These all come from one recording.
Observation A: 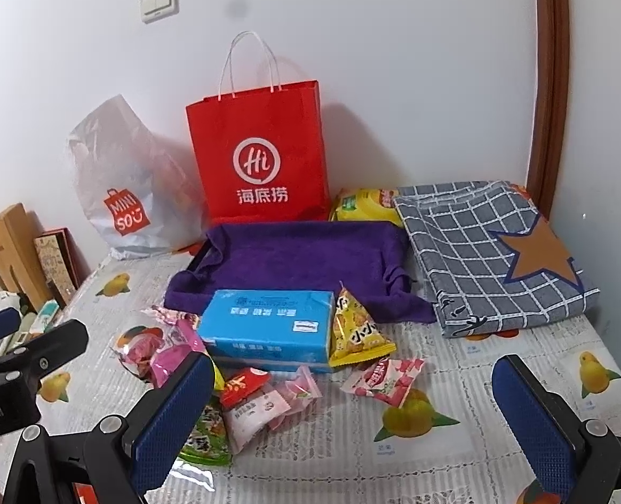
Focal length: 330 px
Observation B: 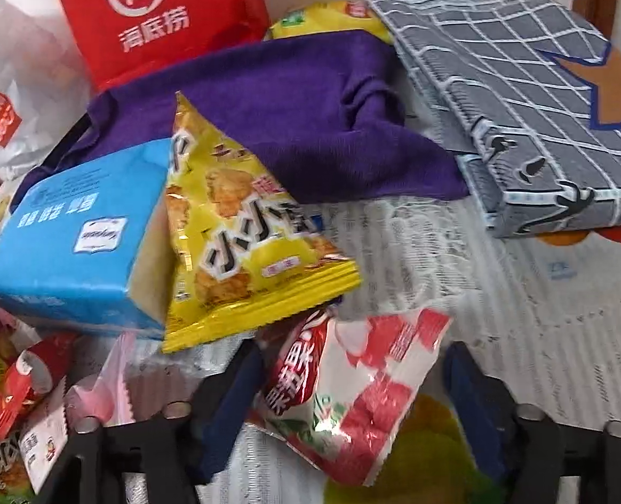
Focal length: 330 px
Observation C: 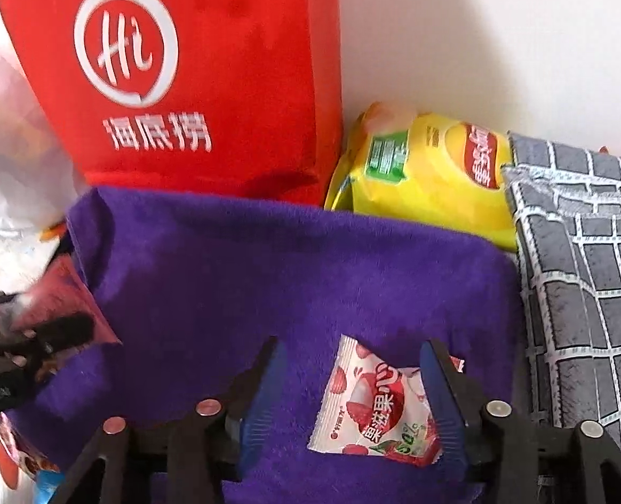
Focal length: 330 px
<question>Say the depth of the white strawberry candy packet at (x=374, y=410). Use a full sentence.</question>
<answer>Judging by eye, the white strawberry candy packet at (x=374, y=410) is 6 inches from the camera.</answer>
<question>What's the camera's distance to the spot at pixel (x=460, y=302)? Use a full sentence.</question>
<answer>The camera sees the spot at pixel (x=460, y=302) at a depth of 7 inches.</answer>
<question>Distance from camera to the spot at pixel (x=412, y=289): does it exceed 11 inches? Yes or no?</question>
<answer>No</answer>
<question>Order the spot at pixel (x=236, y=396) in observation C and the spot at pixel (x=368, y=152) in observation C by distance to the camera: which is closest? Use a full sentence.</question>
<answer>Of the spot at pixel (x=236, y=396) in observation C and the spot at pixel (x=368, y=152) in observation C, nearest the camera position is the spot at pixel (x=236, y=396) in observation C.</answer>
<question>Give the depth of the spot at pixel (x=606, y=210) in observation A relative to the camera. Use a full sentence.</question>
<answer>The image puts the spot at pixel (x=606, y=210) in observation A at a depth of 16 inches.</answer>
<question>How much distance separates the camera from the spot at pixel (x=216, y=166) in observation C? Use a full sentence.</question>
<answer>The spot at pixel (x=216, y=166) in observation C appears at a camera distance of 8 inches.</answer>
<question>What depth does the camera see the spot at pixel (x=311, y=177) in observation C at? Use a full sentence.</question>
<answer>The distance between the lens and the spot at pixel (x=311, y=177) in observation C is 8 inches.</answer>
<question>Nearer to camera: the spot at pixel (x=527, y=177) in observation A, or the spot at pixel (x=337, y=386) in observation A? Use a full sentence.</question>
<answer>Weighing the spot at pixel (x=527, y=177) in observation A against the spot at pixel (x=337, y=386) in observation A for camera distance, the nearer is the spot at pixel (x=337, y=386) in observation A.</answer>
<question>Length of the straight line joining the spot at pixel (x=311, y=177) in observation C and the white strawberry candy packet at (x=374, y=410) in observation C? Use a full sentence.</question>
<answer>The actual distance between the spot at pixel (x=311, y=177) in observation C and the white strawberry candy packet at (x=374, y=410) in observation C is close to 6 inches.</answer>
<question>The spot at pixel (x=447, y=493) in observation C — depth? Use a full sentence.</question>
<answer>From where the picture was taken, the spot at pixel (x=447, y=493) in observation C is about 5 inches away.</answer>
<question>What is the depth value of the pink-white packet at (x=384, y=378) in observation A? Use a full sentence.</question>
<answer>Looking through the camera, the pink-white packet at (x=384, y=378) in observation A is about 12 inches away.</answer>
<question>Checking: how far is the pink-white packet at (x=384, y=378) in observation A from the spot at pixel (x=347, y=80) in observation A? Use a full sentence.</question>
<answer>The distance separating the pink-white packet at (x=384, y=378) in observation A and the spot at pixel (x=347, y=80) in observation A is roughly 21 inches.</answer>
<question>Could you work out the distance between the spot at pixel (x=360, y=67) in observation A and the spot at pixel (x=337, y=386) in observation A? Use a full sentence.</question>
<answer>A string stretched from the spot at pixel (x=360, y=67) in observation A to the spot at pixel (x=337, y=386) in observation A would measure 21 inches.</answer>
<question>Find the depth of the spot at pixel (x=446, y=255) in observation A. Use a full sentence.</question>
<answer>The distance between the lens and the spot at pixel (x=446, y=255) in observation A is 18 inches.</answer>
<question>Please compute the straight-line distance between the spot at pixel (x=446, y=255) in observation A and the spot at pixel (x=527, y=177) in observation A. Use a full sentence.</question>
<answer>The vector from the spot at pixel (x=446, y=255) in observation A to the spot at pixel (x=527, y=177) in observation A has a length of 15 inches.</answer>
